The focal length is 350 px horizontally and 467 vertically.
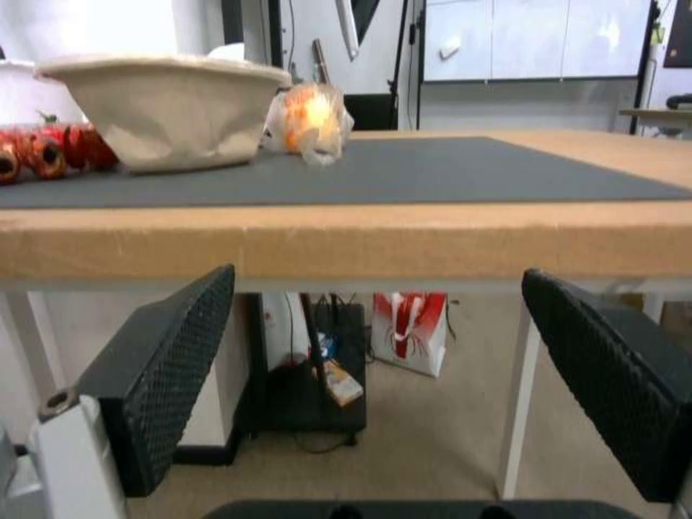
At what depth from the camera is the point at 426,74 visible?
243.5 cm

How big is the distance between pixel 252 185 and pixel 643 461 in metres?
0.227

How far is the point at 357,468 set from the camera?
1035 millimetres

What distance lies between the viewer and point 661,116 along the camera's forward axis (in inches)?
46.53

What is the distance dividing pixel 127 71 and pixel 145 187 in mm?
64

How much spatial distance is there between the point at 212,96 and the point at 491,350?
1.502 m

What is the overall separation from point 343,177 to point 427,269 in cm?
11.4

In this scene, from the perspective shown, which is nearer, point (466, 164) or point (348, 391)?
point (466, 164)

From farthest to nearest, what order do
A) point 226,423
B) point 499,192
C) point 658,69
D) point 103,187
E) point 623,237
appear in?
point 658,69 → point 226,423 → point 103,187 → point 499,192 → point 623,237

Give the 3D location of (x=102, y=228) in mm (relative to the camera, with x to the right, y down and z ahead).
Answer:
(-122, -13, 172)

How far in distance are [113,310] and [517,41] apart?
256.8 centimetres

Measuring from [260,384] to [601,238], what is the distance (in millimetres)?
1085

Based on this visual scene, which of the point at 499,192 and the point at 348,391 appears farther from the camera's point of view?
the point at 348,391

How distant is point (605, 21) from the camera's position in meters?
2.288

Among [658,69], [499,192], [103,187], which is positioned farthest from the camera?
[658,69]

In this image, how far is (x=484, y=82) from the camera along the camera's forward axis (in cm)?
243.0

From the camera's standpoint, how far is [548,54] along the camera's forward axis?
2354mm

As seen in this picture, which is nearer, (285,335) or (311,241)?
(311,241)

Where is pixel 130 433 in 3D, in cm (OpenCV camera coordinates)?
(-4.0, 2.3, 6.3)

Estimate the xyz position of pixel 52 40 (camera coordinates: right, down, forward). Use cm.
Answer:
(-66.0, -37.1, 77.2)

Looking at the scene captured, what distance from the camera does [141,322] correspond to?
0.082 meters

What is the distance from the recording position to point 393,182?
234 millimetres

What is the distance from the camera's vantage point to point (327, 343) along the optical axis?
1.402 meters
